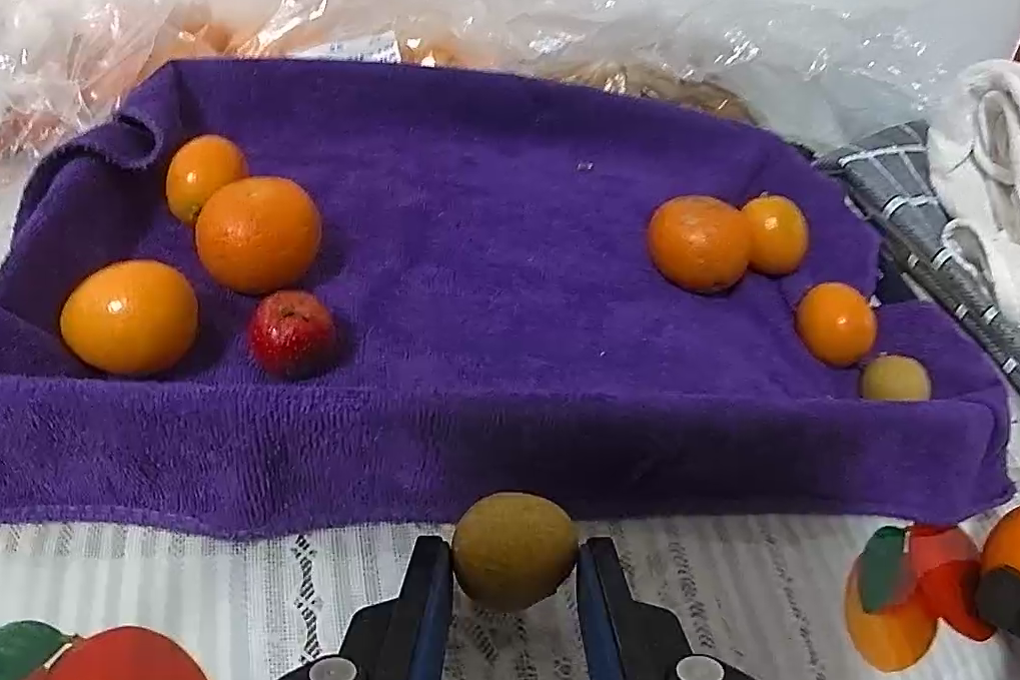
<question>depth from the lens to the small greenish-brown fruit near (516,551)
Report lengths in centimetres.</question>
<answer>11.4 cm</answer>
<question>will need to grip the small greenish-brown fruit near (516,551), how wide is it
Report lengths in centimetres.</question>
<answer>2.6 cm</answer>
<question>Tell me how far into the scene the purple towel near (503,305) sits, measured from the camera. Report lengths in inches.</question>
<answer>7.9 in</answer>
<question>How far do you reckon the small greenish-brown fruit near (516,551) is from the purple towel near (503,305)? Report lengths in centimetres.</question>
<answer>10.4 cm</answer>
